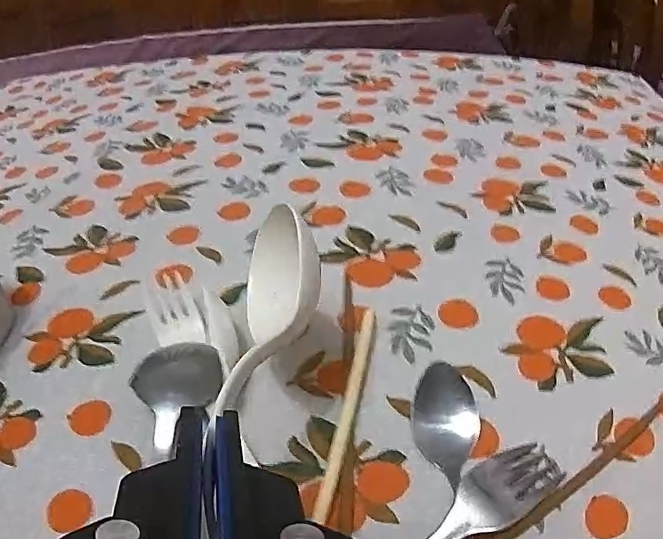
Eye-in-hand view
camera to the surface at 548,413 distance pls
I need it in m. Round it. Roughly 0.23 metres
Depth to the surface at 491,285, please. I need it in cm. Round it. Roughly 29 centimetres
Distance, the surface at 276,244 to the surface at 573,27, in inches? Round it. Roughly 24 inches
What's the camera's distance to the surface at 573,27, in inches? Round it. Roughly 24 inches
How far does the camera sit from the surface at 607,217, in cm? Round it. Roughly 34 centimetres
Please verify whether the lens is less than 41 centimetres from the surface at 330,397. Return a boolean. True
